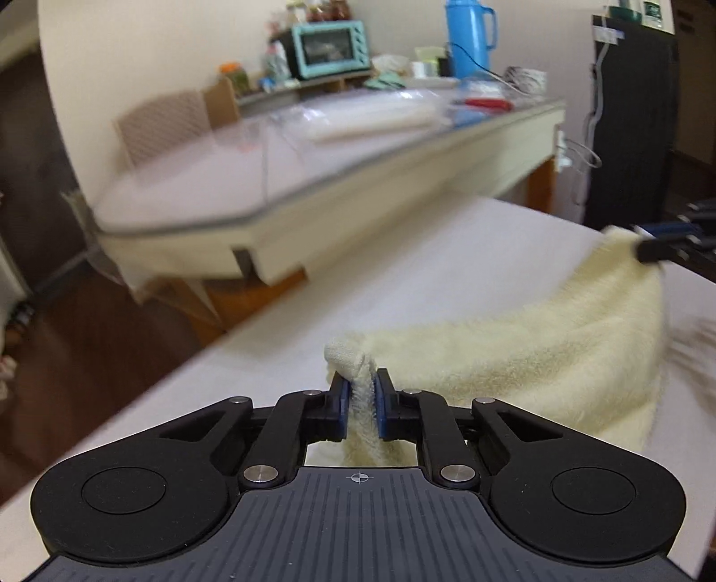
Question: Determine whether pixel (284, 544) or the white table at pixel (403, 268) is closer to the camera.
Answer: Pixel (284, 544).

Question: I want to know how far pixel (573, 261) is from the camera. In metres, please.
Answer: 0.266 m.

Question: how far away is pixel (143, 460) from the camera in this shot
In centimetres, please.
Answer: 5.5 cm.

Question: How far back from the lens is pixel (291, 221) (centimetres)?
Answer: 25.4 cm.

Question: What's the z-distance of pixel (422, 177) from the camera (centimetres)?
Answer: 35.1 cm.

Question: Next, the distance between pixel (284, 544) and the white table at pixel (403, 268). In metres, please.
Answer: 0.271 m.

